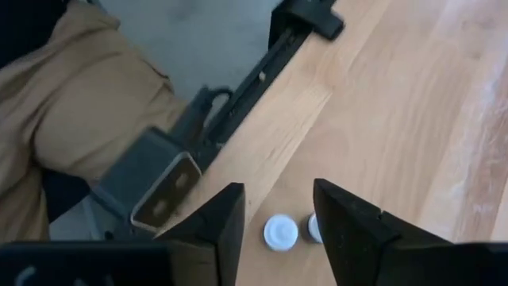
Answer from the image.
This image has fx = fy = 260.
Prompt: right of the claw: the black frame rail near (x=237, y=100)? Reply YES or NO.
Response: NO

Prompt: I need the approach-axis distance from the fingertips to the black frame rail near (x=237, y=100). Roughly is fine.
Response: 11 centimetres

